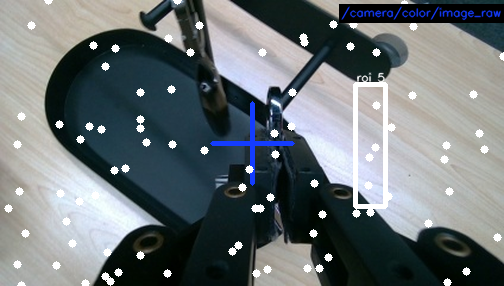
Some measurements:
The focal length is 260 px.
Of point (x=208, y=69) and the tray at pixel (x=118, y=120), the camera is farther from the tray at pixel (x=118, y=120).
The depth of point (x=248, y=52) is 31.9 centimeters.
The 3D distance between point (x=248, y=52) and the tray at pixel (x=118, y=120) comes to 17.2 centimeters.
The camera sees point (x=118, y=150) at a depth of 28.3 centimeters.
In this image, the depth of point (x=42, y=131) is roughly 28.7 centimeters.
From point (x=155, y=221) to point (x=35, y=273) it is 12.3 centimeters.
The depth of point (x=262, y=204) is 8.2 centimeters.
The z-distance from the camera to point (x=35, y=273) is 25.3 centimeters.
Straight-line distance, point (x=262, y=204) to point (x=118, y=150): 25.1 centimeters.
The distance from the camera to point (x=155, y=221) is 26.8 centimeters.
